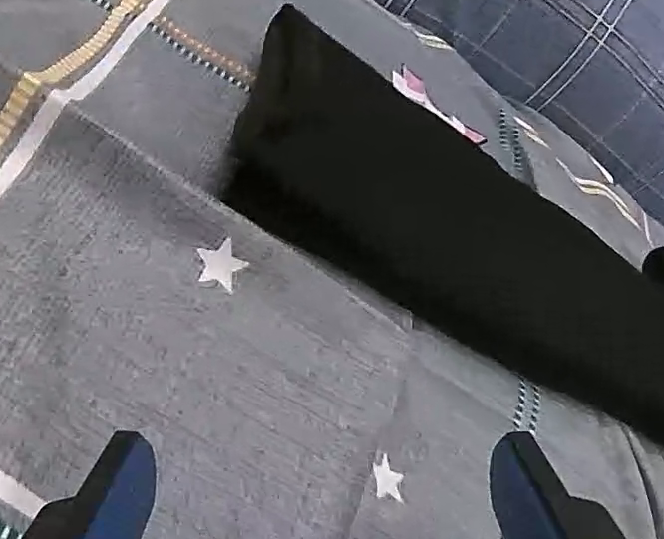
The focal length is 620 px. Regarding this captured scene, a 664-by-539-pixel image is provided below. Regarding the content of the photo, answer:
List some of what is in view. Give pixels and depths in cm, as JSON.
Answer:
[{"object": "bedspread", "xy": [129, 309], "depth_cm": 17.3}]

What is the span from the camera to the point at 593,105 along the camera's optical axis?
50.9 cm

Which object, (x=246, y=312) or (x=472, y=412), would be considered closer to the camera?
(x=246, y=312)

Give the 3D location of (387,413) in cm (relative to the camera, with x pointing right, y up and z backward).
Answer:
(1.9, -5.0, -20.9)

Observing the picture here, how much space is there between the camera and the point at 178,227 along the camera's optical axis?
0.19 m

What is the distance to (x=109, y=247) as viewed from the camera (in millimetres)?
177

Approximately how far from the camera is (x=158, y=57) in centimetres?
23.1

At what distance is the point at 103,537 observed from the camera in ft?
0.27

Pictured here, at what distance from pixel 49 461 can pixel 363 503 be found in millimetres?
99

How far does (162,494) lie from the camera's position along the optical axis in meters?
0.15

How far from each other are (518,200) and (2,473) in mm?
255

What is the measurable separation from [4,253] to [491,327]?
186mm

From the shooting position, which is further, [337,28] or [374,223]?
[337,28]

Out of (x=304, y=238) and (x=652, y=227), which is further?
(x=652, y=227)

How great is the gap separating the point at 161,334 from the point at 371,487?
3.32 inches

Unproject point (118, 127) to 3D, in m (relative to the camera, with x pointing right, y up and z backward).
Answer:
(-0.074, 0.050, -0.199)

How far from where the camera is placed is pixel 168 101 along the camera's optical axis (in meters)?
0.22

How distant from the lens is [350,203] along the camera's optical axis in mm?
229
